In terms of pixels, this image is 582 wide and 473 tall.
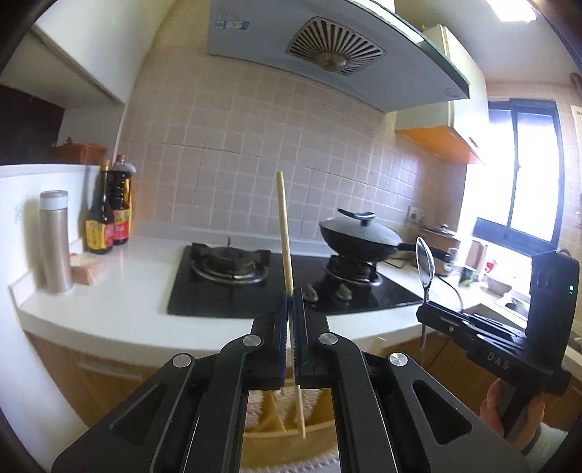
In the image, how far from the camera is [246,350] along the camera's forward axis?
0.072 meters

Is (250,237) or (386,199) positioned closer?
(250,237)

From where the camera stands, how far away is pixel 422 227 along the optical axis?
108.5 centimetres

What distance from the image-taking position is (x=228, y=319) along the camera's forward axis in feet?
1.254

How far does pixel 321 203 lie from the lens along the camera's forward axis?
0.959 m

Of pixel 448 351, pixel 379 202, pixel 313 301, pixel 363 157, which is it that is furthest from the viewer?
pixel 379 202

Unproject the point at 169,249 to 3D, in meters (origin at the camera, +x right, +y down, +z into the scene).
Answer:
(-0.400, 0.025, 0.660)

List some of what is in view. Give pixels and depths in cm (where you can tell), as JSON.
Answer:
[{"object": "white counter", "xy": [120, 291], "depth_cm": 35.6}, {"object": "bamboo utensil holder", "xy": [287, 418]}, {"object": "black gas hob", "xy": [255, 280], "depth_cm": 55.9}, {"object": "metal flask", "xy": [55, 240]}, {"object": "wooden chopstick", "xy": [283, 233]}]

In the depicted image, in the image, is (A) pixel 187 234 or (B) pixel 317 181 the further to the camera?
(B) pixel 317 181

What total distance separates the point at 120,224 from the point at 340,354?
747 millimetres

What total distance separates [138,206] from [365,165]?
1.000 m

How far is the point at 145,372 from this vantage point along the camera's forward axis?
0.886 ft

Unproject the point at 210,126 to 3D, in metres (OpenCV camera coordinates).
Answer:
(-0.299, -0.427, 0.715)

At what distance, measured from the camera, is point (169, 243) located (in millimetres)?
708

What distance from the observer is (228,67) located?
0.658 metres

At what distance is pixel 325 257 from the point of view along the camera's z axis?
92.2cm

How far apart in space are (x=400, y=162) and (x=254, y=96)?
808mm

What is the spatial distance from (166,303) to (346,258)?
1.902 ft
